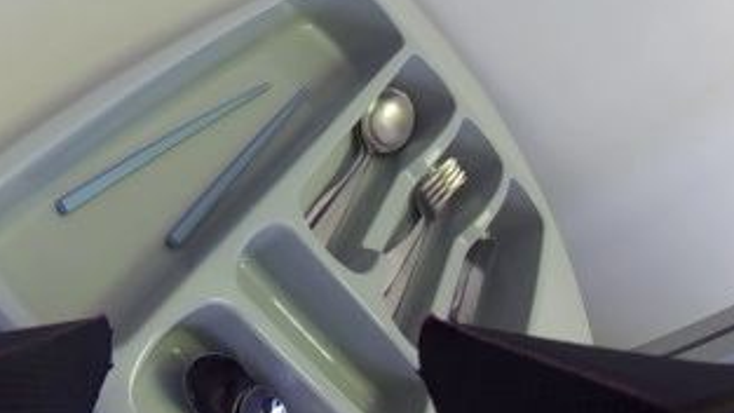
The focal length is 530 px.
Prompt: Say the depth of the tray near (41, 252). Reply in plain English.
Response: The range from the camera to the tray near (41, 252) is 0.188 m.

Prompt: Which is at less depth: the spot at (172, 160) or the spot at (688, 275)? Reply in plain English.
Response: Between the spot at (172, 160) and the spot at (688, 275), the lens is nearest to the spot at (172, 160).

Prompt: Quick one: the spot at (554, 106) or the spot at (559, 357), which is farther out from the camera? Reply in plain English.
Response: Between the spot at (554, 106) and the spot at (559, 357), the one that lies farther from the camera is the spot at (554, 106).

